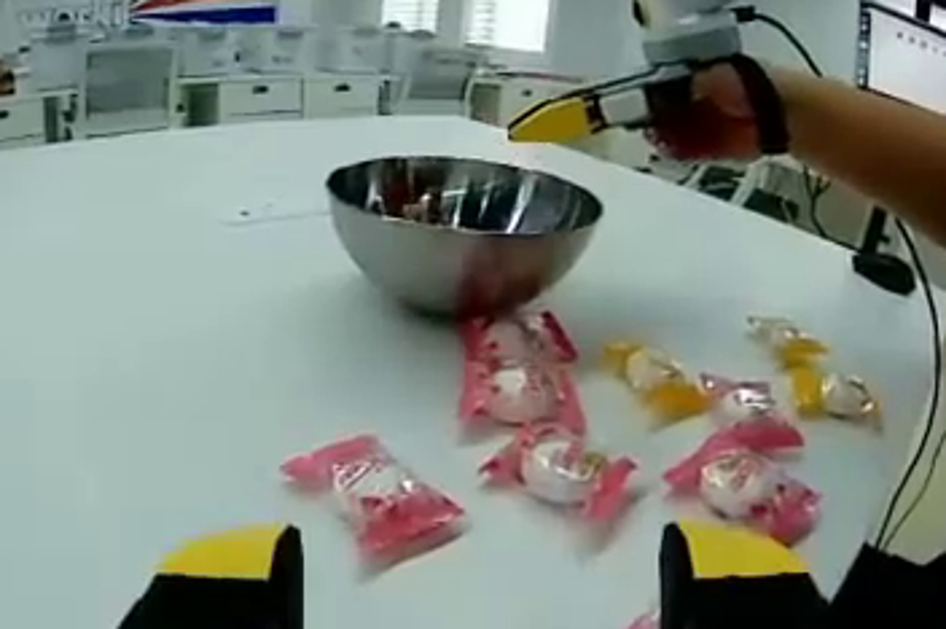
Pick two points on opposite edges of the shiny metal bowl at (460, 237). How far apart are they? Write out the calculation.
Physical size ~ 15.9 cm
Edge pixels: (339, 236), (589, 236)
Size in the image = 589 - 339 = 250 px
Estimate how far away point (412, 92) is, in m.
2.797
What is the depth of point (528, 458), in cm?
25.3
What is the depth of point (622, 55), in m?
4.033
